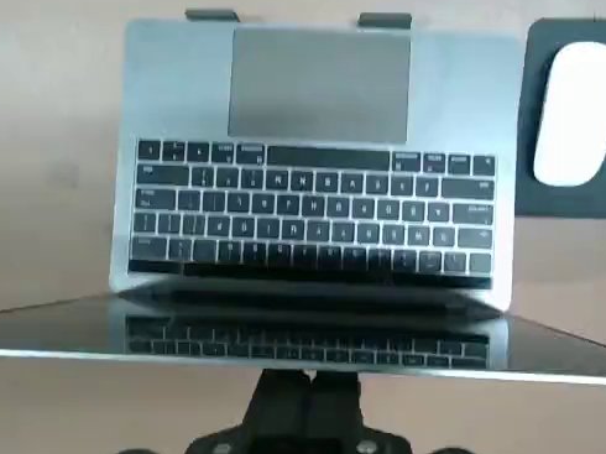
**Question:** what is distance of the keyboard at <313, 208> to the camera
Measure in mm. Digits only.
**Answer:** 363

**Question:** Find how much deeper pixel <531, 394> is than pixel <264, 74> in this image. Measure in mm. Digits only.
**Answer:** 97

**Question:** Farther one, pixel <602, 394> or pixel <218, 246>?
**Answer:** pixel <602, 394>

